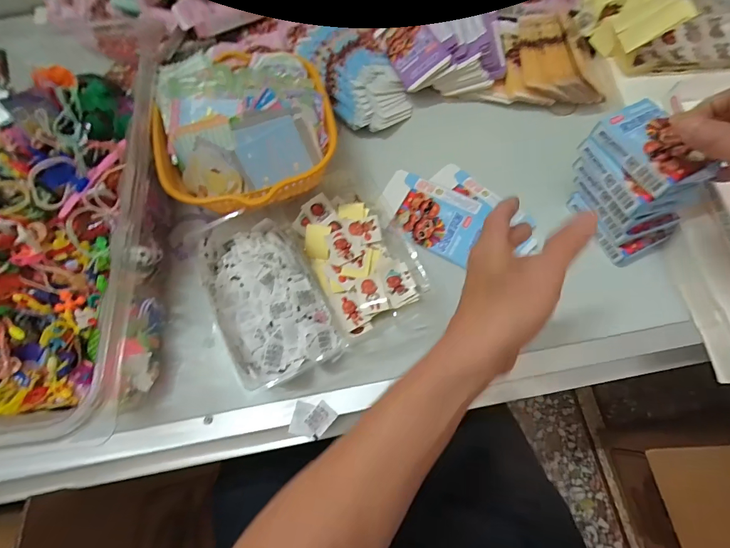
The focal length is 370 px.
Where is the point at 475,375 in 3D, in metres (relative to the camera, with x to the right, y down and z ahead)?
(0.071, 0.065, 0.240)

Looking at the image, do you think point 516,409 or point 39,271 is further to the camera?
point 516,409

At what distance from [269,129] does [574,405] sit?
3.428 feet

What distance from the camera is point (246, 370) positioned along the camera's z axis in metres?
0.38

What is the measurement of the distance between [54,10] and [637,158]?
0.87 m

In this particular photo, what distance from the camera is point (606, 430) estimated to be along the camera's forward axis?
974mm

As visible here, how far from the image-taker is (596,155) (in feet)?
1.25

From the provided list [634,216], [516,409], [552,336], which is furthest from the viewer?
[516,409]

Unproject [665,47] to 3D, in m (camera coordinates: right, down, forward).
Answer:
(0.406, -0.305, 0.505)

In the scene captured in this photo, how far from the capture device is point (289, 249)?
415mm

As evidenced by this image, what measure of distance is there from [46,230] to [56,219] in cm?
1.9

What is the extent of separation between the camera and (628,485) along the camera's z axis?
2.993 ft

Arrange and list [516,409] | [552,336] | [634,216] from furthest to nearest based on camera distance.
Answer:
[516,409]
[552,336]
[634,216]

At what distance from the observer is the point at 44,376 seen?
1.254 ft

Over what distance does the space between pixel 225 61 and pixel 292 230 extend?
0.23 meters

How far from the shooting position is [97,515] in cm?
44.6

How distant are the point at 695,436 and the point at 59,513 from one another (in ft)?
3.75

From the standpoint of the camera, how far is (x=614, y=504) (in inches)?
36.66

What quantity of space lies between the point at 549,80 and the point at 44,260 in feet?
2.06

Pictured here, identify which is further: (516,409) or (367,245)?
(516,409)

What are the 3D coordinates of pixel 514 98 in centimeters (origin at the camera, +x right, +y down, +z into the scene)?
(20.2, -23.8, 50.7)

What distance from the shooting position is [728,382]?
1.227 feet

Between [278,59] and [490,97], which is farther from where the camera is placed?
[490,97]
